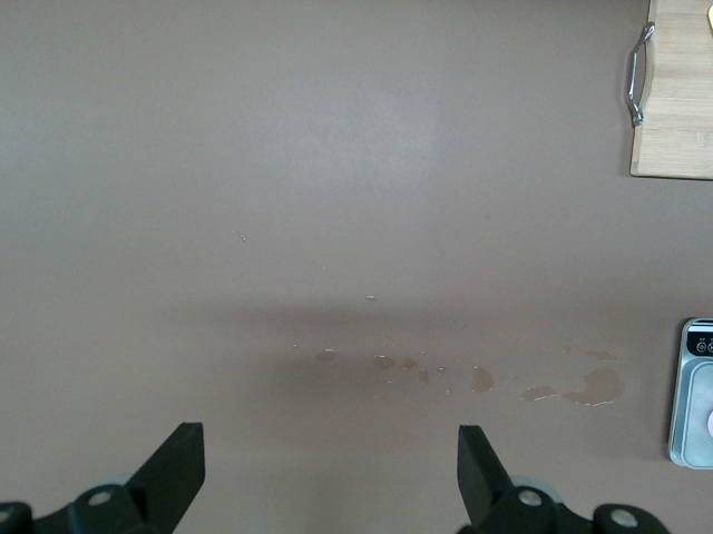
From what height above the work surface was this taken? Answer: 0.548 metres
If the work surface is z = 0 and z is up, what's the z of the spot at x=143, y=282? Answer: 0.000 metres
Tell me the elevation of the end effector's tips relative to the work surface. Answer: 0.394 metres
